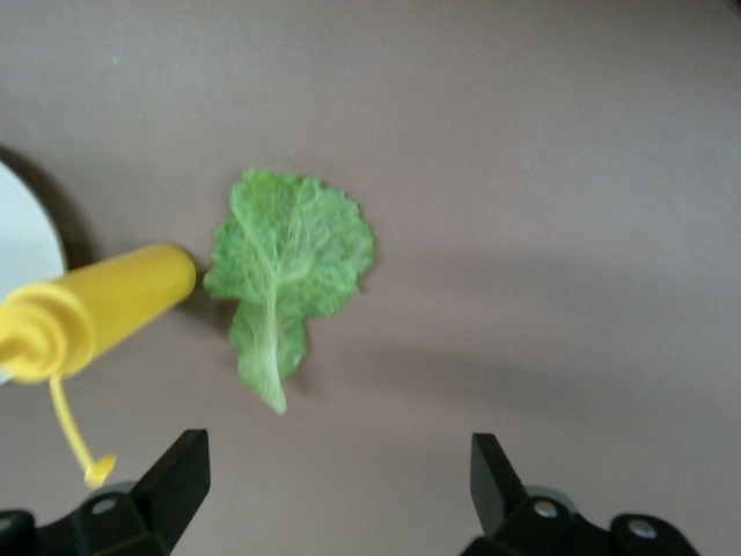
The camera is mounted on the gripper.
Right now, the plate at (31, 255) is 313 millimeters from the gripper tips.
The horizontal and vertical correction to target the yellow squeeze bottle is 132 millimeters left and 36 millimeters up.
In the photo, the green lettuce leaf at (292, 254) is found to the left of the gripper.
Counting only the direction the gripper points, the yellow squeeze bottle is ahead of the jaw tips by 47 millimeters.
In the wrist camera image, the vertical offset of the green lettuce leaf from the gripper's pointing line is 59 millimeters up.
